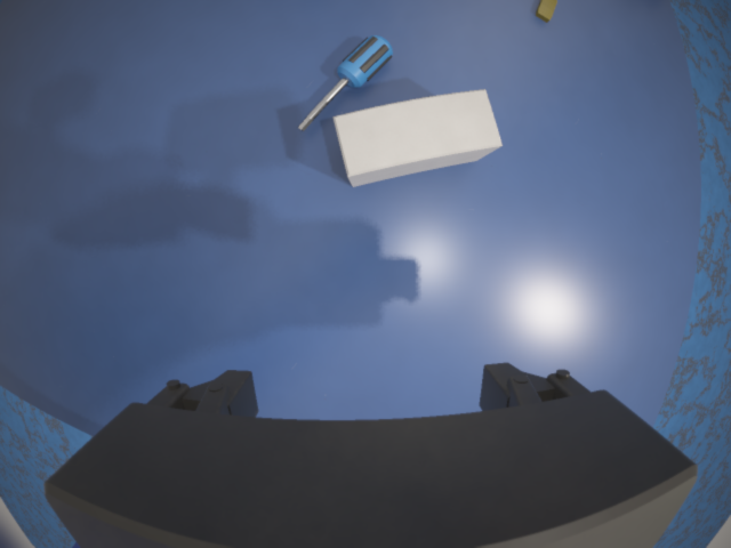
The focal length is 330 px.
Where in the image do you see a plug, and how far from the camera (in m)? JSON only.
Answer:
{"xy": [546, 9], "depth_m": 0.201}

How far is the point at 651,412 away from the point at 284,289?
42.8cm

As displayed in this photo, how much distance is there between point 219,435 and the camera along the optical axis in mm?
46

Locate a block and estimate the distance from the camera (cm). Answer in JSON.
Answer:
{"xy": [416, 136], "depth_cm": 17.9}

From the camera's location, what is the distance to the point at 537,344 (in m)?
0.253

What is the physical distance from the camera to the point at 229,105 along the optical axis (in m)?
0.229

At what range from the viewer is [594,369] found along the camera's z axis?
0.257 meters

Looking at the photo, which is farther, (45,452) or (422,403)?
(45,452)

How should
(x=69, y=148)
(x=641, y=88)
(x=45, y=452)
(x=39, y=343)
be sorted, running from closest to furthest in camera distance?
(x=641, y=88) → (x=69, y=148) → (x=39, y=343) → (x=45, y=452)

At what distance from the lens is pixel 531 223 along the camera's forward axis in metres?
0.239

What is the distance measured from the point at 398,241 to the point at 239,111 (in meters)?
0.164

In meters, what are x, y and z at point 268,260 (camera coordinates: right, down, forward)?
(-0.074, -0.010, 0.247)

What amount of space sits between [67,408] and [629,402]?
673 mm

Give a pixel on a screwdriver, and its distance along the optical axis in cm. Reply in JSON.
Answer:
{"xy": [355, 71], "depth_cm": 20.3}

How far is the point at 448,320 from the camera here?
251mm

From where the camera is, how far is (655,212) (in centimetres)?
23.3

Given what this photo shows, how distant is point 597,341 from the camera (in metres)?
0.252

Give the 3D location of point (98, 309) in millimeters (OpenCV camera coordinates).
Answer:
(-269, 36, 258)

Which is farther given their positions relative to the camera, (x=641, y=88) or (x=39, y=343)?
(x=39, y=343)

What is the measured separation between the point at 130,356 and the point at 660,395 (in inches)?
22.87
